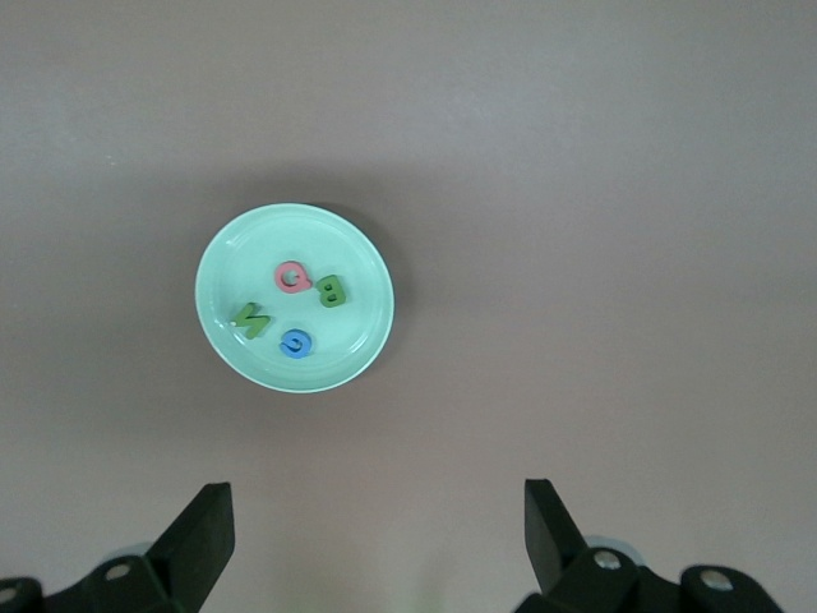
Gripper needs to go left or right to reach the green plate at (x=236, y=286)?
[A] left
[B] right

[A] left

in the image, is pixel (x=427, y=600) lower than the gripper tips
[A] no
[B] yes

[B] yes

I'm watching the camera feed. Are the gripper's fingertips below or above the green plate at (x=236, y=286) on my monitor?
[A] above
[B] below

[B] below

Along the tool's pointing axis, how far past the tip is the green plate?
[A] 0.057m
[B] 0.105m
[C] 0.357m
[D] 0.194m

[C] 0.357m

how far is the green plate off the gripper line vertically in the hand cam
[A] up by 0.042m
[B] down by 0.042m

[A] up by 0.042m

